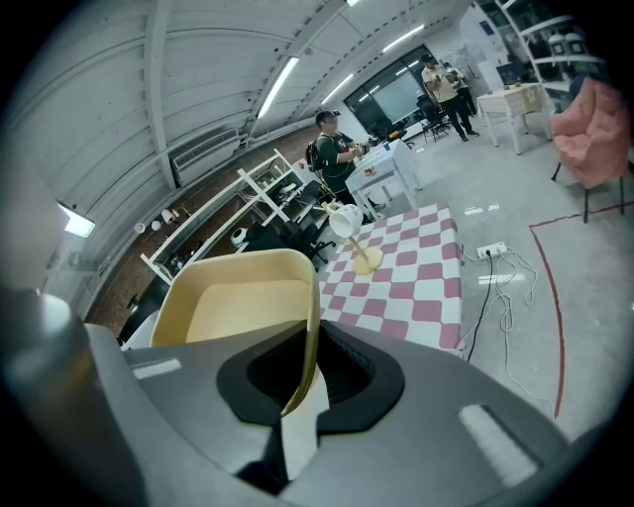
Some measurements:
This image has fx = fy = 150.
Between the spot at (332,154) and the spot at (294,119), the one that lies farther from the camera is the spot at (294,119).
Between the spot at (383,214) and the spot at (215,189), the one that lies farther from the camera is the spot at (215,189).
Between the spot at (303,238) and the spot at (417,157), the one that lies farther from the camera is the spot at (417,157).
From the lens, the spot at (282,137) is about 11.8 feet away.
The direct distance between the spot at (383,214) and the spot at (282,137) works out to 12.1 feet.
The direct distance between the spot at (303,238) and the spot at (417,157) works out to 9.8 feet.
